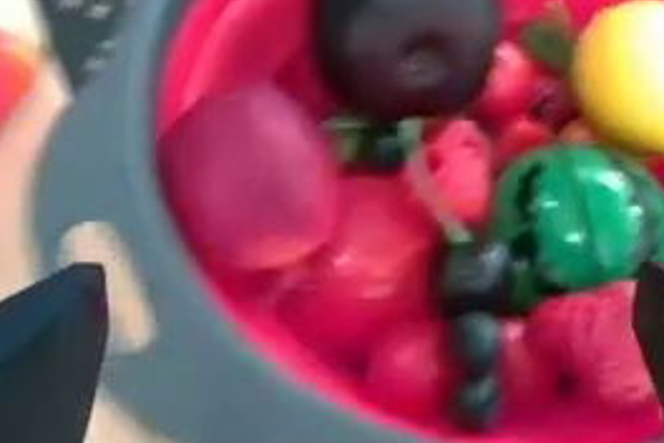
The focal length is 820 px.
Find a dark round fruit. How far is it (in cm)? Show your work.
Pixel: (408, 8)
Edge pixels: (315, 18), (501, 18)
Size in pixels = 501 - 315 = 186 px
Actual size ≈ 5.0 cm
Depth = focal length * actual size / size in pixels = 820 * 5.0 / 186 = 22.0 cm
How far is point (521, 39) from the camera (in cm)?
26.9
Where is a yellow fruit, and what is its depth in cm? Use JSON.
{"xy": [655, 84], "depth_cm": 23.3}
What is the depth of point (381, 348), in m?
0.22
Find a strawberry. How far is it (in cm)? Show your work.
Pixel: (577, 330)
Edge pixels: (576, 293), (597, 401)
Size in pixels = sqrt((597 - 576)^2 + (401 - 293)^2) = 110 px
Actual size ≈ 2.6 cm
Depth = focal length * actual size / size in pixels = 820 * 2.6 / 110 = 19.4 cm
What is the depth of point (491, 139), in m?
0.25
